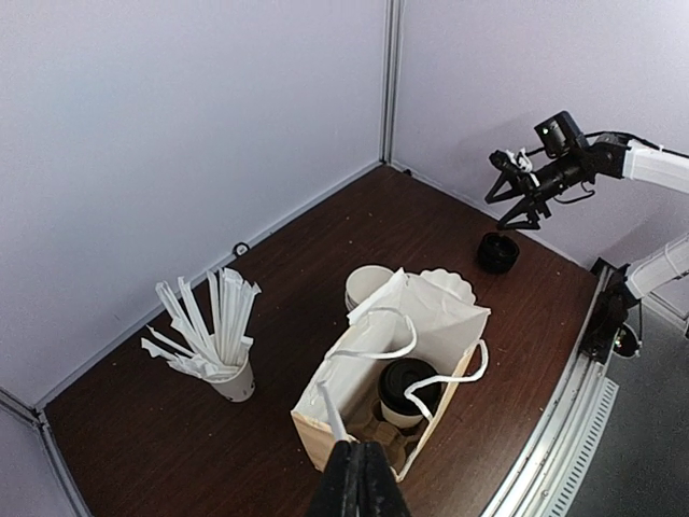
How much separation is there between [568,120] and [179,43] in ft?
2.199

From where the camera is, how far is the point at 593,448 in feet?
1.616

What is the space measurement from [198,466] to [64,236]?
1.465 ft

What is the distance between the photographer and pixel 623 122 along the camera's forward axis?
581mm

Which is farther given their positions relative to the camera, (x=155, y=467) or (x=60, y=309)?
(x=60, y=309)

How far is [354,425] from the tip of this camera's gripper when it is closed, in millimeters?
494

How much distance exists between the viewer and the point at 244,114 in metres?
0.663

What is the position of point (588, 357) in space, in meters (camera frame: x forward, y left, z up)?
(0.619, -0.477, -0.177)

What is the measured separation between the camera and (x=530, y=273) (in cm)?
77.6

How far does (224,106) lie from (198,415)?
56.6 centimetres

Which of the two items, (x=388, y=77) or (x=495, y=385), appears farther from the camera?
(x=388, y=77)

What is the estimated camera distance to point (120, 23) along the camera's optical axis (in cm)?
38.0

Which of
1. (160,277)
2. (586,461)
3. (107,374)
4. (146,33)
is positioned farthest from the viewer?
(160,277)

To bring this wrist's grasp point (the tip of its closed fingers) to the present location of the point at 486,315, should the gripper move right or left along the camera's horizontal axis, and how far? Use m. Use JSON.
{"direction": "right", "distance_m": 0.142}

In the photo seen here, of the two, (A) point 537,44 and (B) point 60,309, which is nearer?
(B) point 60,309

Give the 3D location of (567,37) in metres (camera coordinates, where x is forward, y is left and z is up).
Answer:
(0.562, -0.449, 0.488)

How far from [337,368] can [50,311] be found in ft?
1.837

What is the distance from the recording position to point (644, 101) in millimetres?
523

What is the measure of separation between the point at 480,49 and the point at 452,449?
33.41 inches

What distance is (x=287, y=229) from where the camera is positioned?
2.850 feet

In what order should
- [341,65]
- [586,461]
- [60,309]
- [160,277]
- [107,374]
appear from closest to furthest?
[586,461]
[60,309]
[107,374]
[160,277]
[341,65]

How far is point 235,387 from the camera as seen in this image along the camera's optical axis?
0.517 m

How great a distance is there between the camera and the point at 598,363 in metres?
0.607

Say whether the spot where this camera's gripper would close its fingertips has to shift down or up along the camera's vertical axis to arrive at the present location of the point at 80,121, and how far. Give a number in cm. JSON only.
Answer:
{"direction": "up", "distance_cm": 28.1}

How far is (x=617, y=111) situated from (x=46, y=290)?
1.172 metres

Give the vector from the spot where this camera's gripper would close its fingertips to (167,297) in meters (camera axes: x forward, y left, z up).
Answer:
(0.367, 0.261, 0.014)

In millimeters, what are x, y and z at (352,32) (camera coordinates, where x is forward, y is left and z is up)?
(745, 3, 569)
